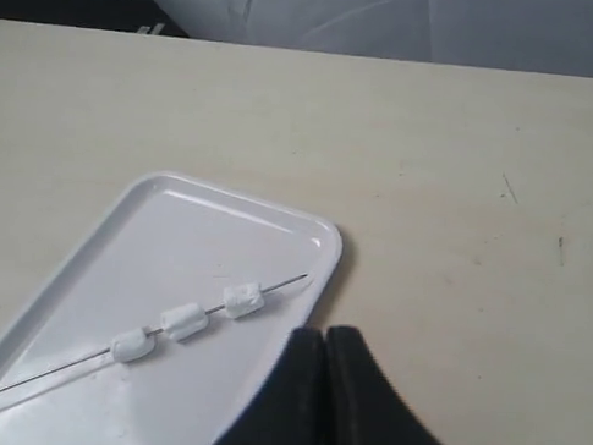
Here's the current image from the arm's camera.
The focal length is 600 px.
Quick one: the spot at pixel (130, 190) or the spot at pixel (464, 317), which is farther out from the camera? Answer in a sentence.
The spot at pixel (130, 190) is deeper.

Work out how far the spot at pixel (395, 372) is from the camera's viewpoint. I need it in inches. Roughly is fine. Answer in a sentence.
The depth is 15 in.

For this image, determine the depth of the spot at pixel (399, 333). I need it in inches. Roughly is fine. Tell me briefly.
Depth: 16 in.

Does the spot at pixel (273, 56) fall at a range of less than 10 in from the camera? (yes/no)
No

